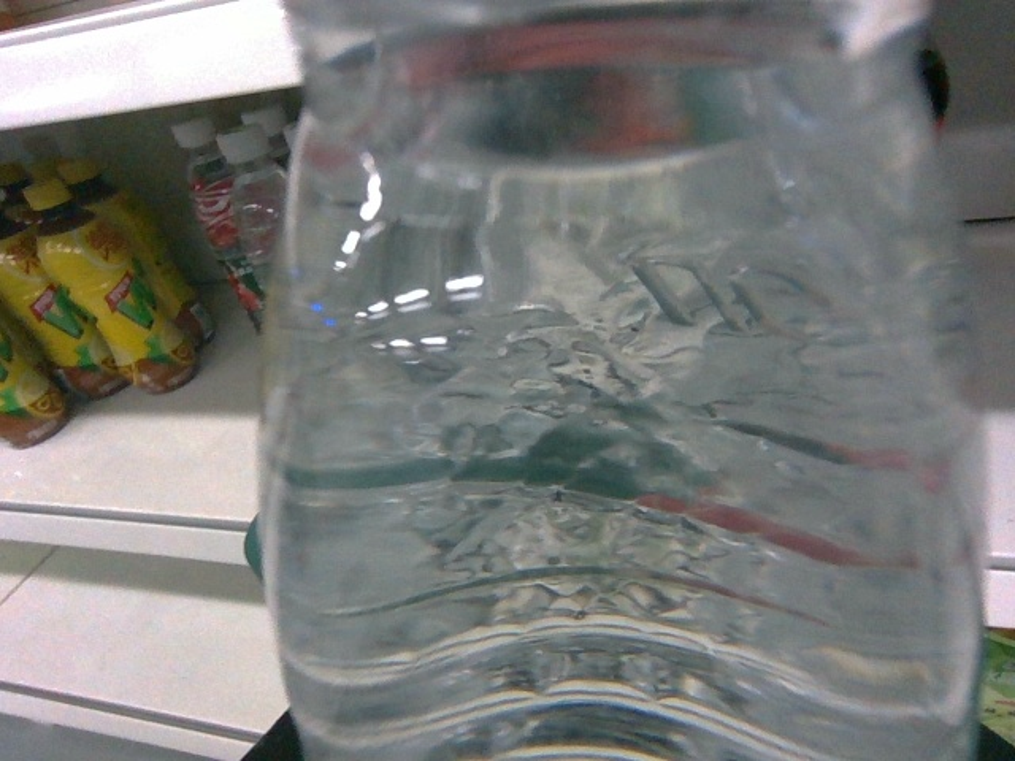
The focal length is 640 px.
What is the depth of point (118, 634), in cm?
72.9
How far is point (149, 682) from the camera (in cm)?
67.1
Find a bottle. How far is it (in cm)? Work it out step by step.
Position in the image: (83, 252)
Edges: (80, 304), (135, 264)
Apparent span = √((135 - 80)² + (304 - 264)²) = 68 px
Real span ≈ 5.7 cm
Distance from the camera = focal length × real span / apparent span = 640 × 5.7 / 68 = 53.6 cm
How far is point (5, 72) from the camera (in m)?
0.25
